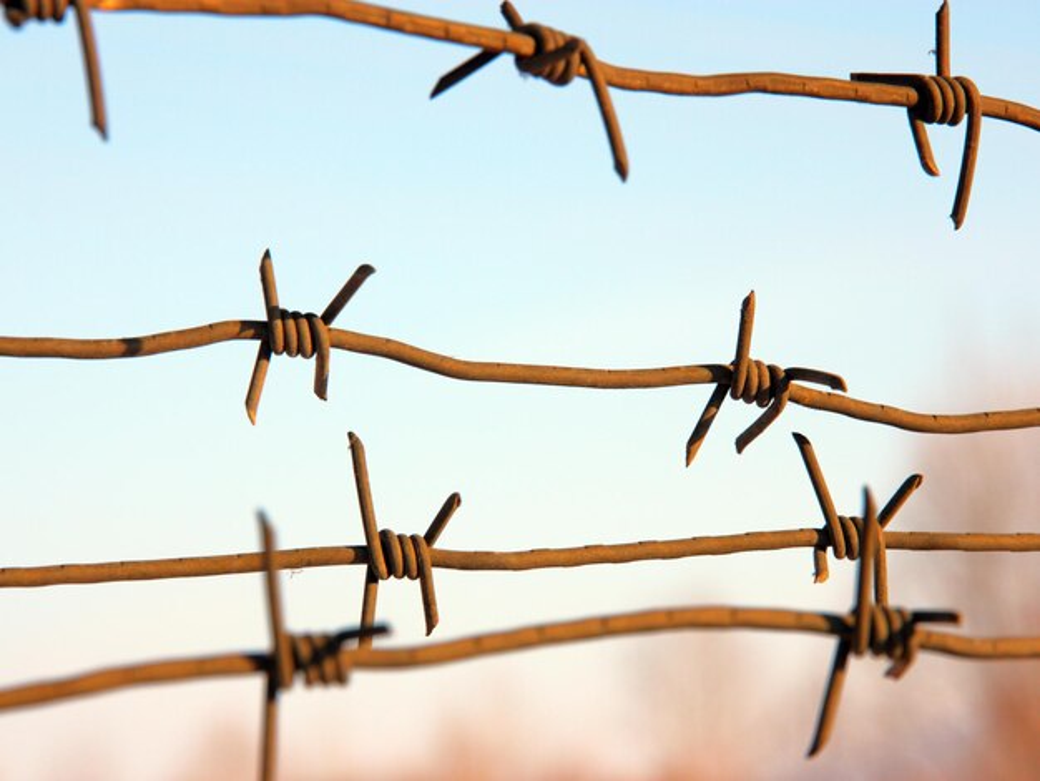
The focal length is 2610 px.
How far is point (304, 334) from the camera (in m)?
0.480
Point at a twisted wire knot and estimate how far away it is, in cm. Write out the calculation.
Pixel: (873, 623)
Endpoints: (819, 750), (889, 504)
Size in pixels = √((889 - 819)² + (750 - 504)²) = 256 px
Physical size ≈ 4.0 cm
Depth = focal length × physical size / size in pixels = 2610 × 4.0 / 256 = 40.8 cm
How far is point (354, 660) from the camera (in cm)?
37.5
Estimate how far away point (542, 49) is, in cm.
44.2
